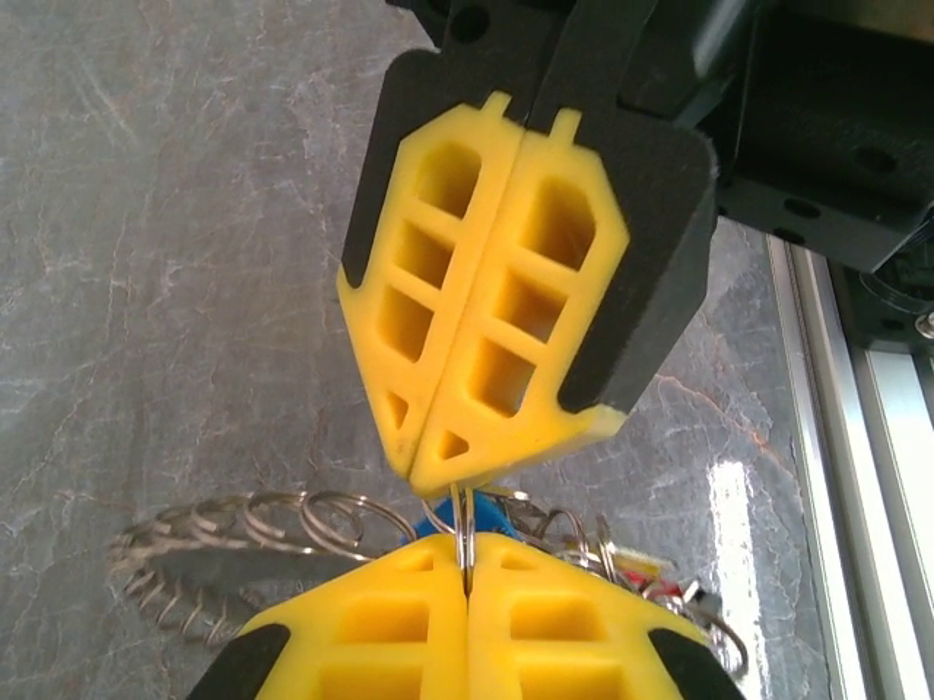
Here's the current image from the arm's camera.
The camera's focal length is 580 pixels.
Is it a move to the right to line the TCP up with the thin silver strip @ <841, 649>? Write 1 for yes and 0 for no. 1
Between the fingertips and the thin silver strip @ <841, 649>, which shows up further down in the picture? the thin silver strip @ <841, 649>
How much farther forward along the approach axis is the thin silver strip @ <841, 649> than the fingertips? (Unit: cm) approximately 7.7 cm
